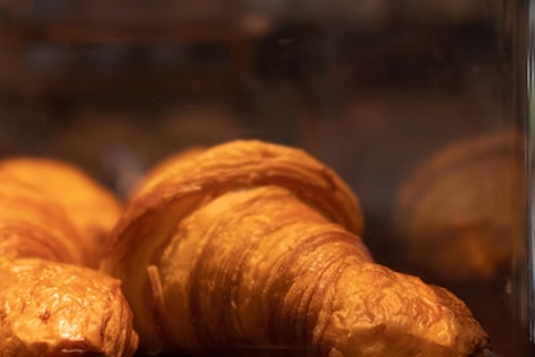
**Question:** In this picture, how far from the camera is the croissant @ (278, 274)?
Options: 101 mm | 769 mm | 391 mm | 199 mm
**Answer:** 391 mm

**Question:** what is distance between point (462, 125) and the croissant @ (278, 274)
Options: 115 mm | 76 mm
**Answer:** 115 mm

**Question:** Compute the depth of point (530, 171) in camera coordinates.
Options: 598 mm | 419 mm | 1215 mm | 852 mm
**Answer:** 419 mm

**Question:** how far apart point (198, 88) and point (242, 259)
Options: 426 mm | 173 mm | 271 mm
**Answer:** 173 mm

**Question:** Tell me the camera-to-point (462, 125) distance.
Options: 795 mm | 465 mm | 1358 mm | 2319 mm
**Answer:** 465 mm

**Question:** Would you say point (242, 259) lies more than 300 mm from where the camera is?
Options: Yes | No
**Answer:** Yes

